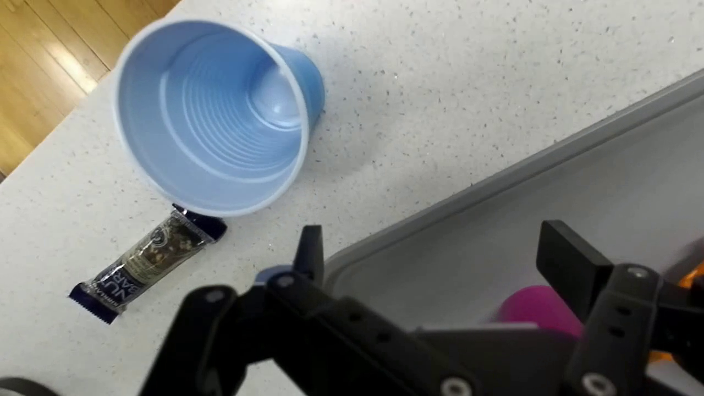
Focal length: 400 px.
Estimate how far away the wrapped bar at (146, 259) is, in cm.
34.3
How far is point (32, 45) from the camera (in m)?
1.203
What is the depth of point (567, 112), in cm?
27.4
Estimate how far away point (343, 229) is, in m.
0.327
